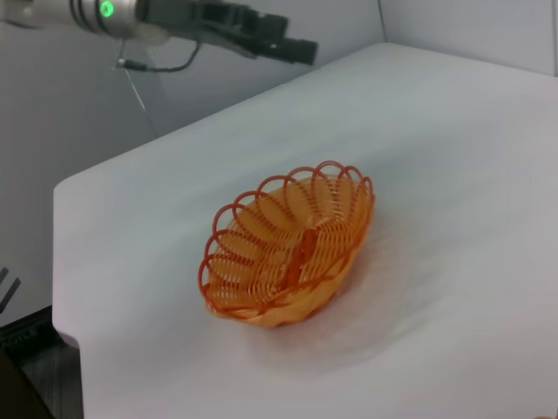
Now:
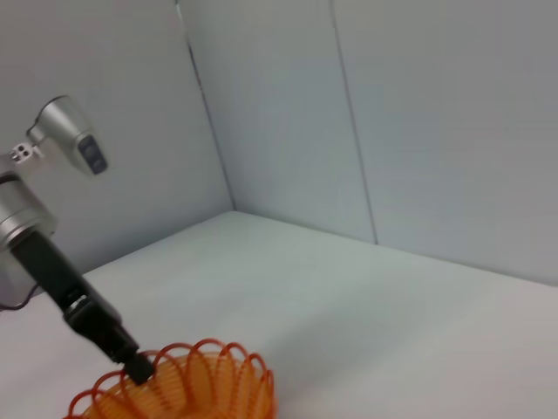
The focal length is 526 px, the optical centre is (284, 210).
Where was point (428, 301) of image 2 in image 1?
out of view
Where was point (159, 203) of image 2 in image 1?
[309, 34]
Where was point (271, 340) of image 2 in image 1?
[431, 169]
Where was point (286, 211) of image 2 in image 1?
[447, 42]
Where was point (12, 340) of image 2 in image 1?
[182, 159]
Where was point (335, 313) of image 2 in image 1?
[503, 146]
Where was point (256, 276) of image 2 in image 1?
[413, 108]
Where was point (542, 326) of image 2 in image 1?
out of view
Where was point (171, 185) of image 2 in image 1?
[321, 13]
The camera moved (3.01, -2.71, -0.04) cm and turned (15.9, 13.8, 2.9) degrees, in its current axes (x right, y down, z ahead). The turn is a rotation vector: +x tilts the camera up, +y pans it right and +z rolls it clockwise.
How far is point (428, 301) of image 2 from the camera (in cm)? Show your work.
In image 1: out of view, so can't triangulate
Depth by eye ≈ 52.3 cm
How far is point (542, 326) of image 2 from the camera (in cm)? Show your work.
In image 1: out of view, so can't triangulate
Depth by eye ≈ 44.3 cm
